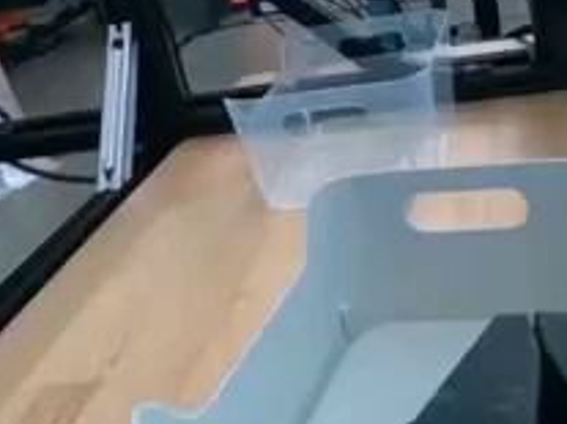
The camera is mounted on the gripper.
Prompt: depth check: pixel x=469, y=184 vs pixel x=198, y=277, which is farther
Response: pixel x=198, y=277

Prompt: Which one is less deep in the scene, pixel x=428, y=318 or pixel x=379, y=160?
Response: pixel x=428, y=318

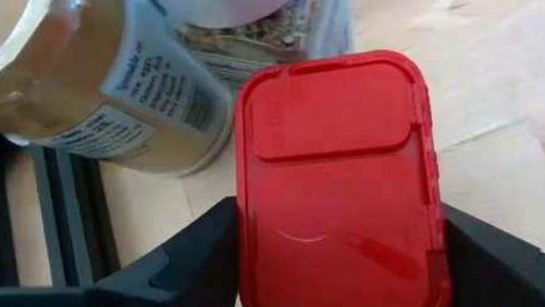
Prompt: depth check: pixel x=508, y=293 vs pixel x=335, y=68, which is farther
Response: pixel x=335, y=68

Prompt: Which one is less deep in the scene, pixel x=380, y=9 or pixel x=485, y=264?
Response: pixel x=485, y=264

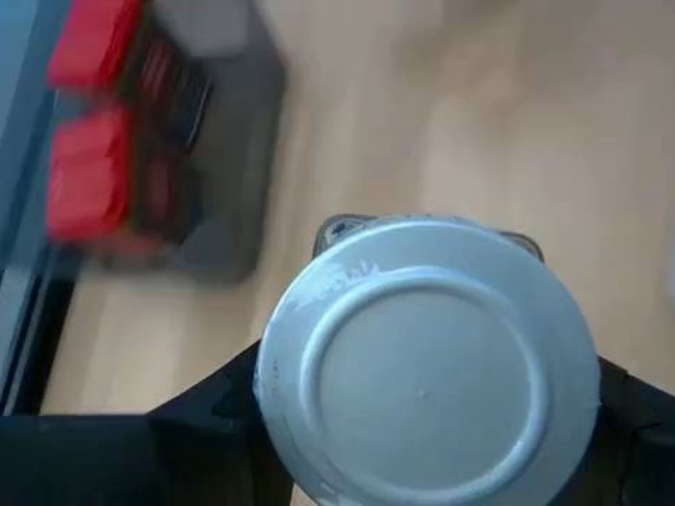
Prompt: depth check: pixel x=364, y=238 vs pixel x=40, y=375, which is farther
Response: pixel x=40, y=375

Prompt: Which one is less deep in the scene, pixel x=670, y=226 or pixel x=113, y=301?
Response: pixel x=670, y=226

